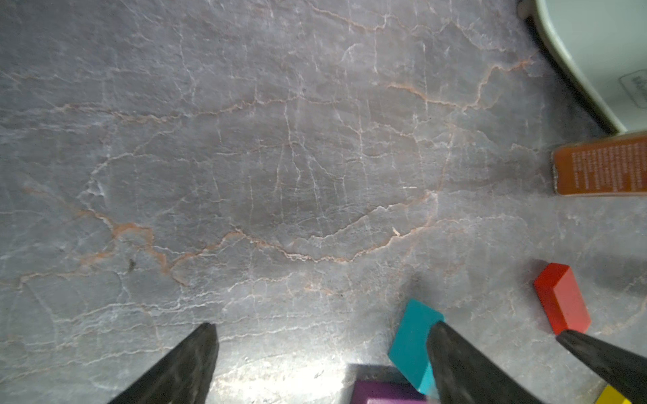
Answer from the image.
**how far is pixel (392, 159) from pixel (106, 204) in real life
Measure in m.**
0.157 metres

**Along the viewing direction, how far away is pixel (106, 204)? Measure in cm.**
10.4 centimetres

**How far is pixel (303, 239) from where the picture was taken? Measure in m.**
0.134 metres

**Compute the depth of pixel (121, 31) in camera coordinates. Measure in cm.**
10.5 centimetres

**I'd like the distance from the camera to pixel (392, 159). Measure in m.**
0.152 metres

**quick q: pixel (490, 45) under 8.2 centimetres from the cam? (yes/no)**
No

